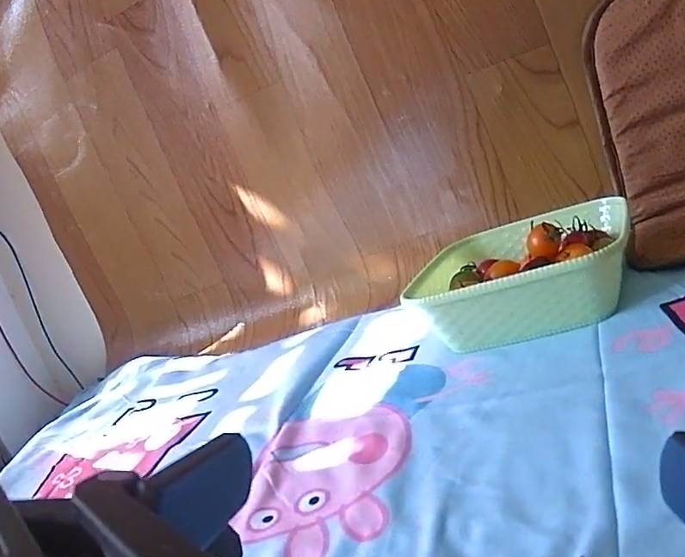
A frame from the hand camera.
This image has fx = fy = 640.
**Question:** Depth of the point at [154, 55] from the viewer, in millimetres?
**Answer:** approximately 682 mm

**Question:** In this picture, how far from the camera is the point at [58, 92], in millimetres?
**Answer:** approximately 736 mm

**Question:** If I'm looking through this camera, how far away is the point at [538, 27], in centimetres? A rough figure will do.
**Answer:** approximately 54 cm

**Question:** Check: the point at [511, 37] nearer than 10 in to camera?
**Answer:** no

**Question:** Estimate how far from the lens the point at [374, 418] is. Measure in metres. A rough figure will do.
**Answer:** approximately 0.43 m

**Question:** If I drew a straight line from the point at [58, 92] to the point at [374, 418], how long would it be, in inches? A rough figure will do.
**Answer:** approximately 23 in

